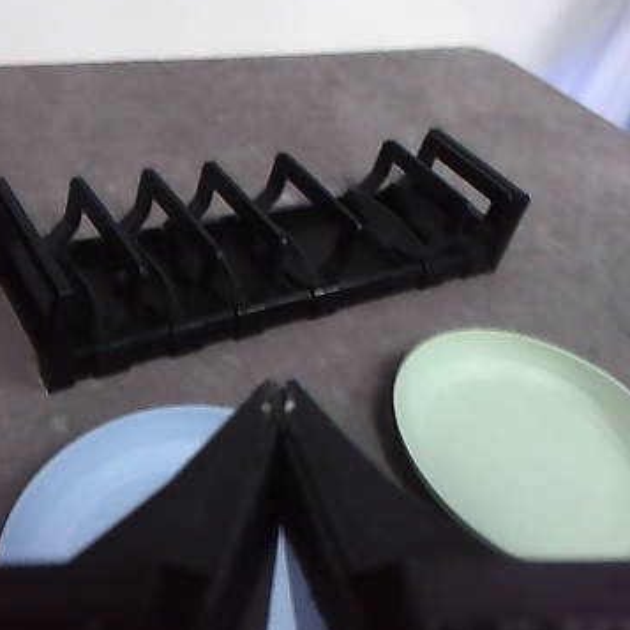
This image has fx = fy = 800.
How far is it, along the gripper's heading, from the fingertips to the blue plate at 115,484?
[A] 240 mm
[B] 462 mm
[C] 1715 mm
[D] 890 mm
[A] 240 mm
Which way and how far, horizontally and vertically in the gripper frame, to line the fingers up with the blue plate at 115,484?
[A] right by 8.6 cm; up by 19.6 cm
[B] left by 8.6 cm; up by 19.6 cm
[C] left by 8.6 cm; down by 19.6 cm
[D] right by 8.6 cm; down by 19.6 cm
[C] left by 8.6 cm; down by 19.6 cm
